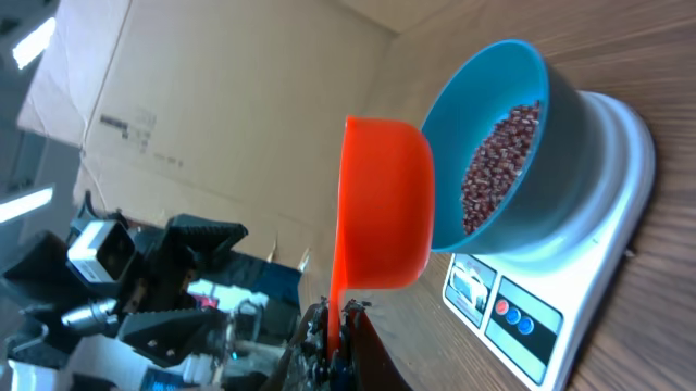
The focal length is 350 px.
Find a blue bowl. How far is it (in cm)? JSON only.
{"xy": [506, 79], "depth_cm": 29.6}
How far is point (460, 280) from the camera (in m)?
0.354
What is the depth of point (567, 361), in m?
0.233
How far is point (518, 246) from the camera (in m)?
0.252
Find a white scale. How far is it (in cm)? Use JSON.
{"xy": [549, 277], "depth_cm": 25.3}
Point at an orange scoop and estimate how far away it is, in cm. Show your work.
Position in the image: (387, 174)
Endpoints: (336, 237), (430, 245)
Span in pixels = sqrt((430 - 336)**2 + (245 - 237)**2) = 94 px
Actual span ~ 2.9 cm
Depth = focal length * actual span / span in pixels = 350 * 2.9 / 94 = 10.8 cm
